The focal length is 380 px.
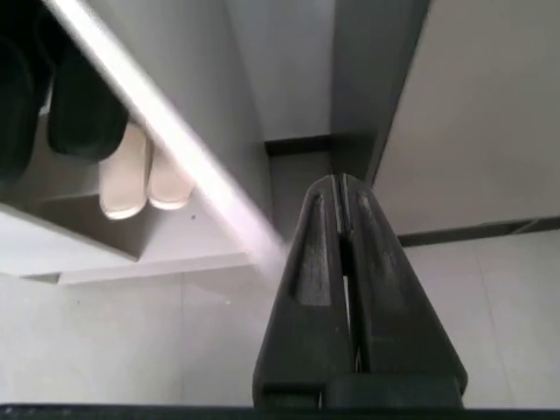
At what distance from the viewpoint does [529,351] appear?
865 mm

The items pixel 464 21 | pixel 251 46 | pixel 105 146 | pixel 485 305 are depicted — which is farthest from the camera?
pixel 485 305

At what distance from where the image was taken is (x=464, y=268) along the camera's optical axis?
0.948 meters

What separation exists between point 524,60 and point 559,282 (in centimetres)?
88.9

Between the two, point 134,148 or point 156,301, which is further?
point 156,301

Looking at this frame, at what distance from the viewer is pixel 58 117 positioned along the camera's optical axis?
417mm

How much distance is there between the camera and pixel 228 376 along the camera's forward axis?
3.192 feet

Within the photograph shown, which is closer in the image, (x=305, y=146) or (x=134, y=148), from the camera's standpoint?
(x=134, y=148)

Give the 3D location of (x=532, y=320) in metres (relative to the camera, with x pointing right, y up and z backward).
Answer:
(0.624, -0.274, -0.885)

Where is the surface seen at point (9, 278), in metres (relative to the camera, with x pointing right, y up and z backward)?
(-0.789, -0.201, -1.177)

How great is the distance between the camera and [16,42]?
414mm

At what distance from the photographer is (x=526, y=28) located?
0.228 m

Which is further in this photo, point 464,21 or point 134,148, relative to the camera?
point 134,148

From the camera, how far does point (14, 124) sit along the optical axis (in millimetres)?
407

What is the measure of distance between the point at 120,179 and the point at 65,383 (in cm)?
70.7

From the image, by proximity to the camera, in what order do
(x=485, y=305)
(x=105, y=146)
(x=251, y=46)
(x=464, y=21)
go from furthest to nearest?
(x=485, y=305) > (x=251, y=46) > (x=105, y=146) > (x=464, y=21)

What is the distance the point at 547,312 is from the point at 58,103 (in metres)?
1.075

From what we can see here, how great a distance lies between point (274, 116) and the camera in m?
0.847

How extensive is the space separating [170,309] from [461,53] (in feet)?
3.148

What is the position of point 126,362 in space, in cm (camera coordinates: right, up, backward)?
(-40.0, -40.0, -103.0)

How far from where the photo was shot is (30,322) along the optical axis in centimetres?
111.7

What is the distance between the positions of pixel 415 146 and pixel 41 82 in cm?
40.3

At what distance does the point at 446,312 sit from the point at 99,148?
0.852 m
